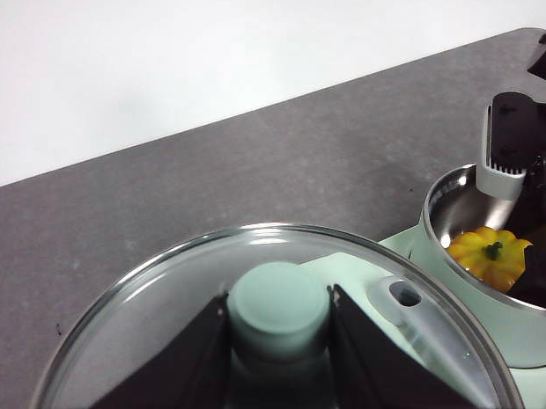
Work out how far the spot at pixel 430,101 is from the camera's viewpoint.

27.4 inches.

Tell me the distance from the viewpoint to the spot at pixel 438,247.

12.1 inches.

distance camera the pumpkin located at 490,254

13.4 inches.

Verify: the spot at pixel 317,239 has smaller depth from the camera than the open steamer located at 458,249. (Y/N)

Y.

